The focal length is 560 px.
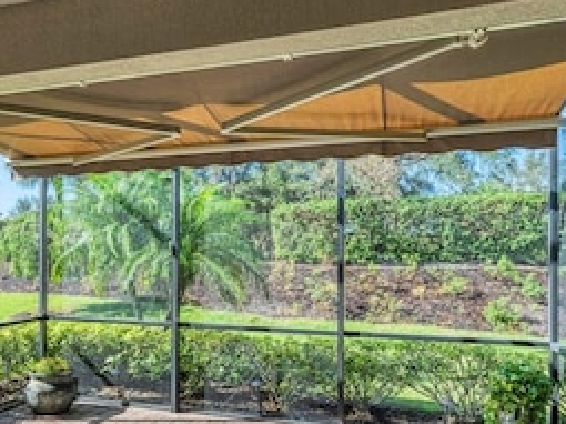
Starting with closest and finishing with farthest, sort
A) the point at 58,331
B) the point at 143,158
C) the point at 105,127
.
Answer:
the point at 105,127 → the point at 143,158 → the point at 58,331

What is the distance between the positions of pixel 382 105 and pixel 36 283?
4.71 meters

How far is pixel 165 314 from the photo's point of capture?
641cm

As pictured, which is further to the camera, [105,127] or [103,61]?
[105,127]

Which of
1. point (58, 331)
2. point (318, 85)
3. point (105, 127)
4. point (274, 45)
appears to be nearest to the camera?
point (274, 45)

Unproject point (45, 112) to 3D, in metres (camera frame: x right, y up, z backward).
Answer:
(-1.65, 0.68, -3.72)

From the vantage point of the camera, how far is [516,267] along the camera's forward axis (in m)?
5.64

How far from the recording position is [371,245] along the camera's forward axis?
19.7 ft

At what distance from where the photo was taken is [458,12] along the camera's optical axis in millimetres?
2450

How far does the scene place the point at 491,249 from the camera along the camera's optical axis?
5744 millimetres

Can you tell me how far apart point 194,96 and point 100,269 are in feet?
11.9

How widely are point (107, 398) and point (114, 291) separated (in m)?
1.26

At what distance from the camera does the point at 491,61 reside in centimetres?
333

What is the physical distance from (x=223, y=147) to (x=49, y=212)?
298 cm

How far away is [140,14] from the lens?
9.05ft

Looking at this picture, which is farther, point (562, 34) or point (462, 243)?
point (462, 243)

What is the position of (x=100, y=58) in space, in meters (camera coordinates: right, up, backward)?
(-0.94, 0.76, -2.79)

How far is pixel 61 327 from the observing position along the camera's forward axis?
6.55m

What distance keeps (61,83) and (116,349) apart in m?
4.14

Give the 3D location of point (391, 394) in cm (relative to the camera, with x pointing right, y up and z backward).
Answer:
(103, -184, -574)

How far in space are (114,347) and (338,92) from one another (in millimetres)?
4342

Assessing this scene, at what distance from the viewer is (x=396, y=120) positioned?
4229 mm

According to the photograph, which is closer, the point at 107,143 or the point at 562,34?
the point at 562,34
